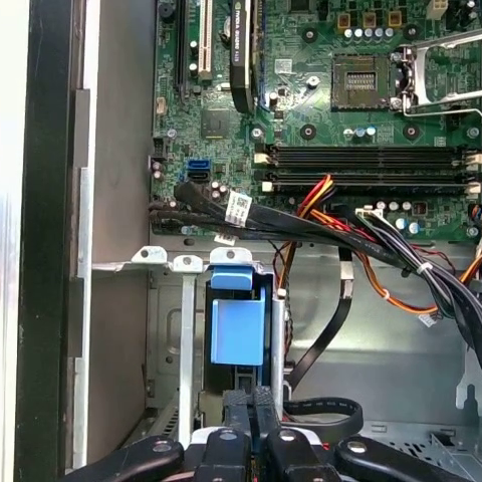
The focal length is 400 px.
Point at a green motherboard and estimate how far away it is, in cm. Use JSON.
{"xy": [324, 79], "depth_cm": 30.0}
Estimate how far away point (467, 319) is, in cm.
21.4
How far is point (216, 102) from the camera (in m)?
0.308
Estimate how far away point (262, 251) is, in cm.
28.9
